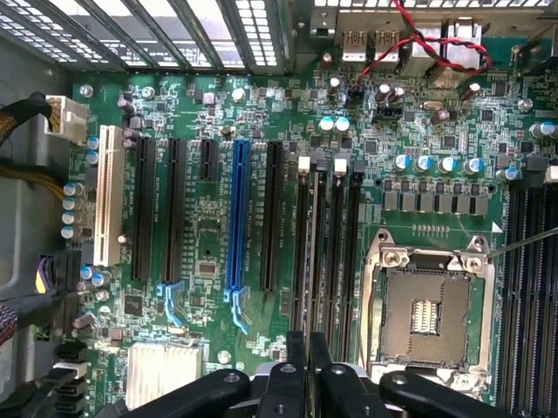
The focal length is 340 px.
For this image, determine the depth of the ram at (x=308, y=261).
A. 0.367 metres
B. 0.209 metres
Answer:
B. 0.209 metres
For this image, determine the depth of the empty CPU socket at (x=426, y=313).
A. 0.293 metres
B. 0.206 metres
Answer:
B. 0.206 metres
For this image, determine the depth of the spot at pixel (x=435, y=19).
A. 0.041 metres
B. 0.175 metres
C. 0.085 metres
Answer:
B. 0.175 metres
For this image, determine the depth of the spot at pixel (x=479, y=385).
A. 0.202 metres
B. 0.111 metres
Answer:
A. 0.202 metres
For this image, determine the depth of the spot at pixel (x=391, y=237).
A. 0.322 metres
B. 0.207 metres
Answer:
B. 0.207 metres
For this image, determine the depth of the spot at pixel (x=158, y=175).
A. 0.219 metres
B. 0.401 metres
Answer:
A. 0.219 metres
